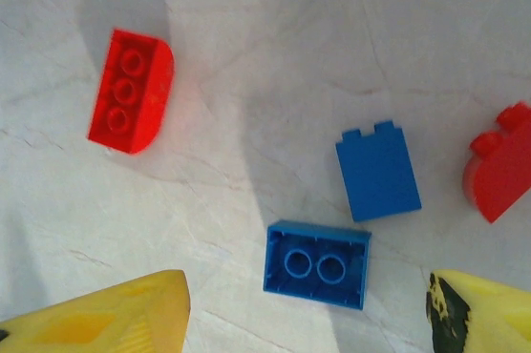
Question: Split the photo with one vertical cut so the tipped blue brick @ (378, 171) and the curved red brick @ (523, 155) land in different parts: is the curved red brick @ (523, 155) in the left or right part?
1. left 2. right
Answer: 2.

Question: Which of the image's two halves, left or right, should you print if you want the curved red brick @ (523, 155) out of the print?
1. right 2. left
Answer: 2.

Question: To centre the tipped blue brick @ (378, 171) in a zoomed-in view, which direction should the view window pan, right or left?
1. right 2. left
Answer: 1.

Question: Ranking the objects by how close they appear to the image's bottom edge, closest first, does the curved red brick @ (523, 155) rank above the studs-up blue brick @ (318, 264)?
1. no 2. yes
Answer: 1.

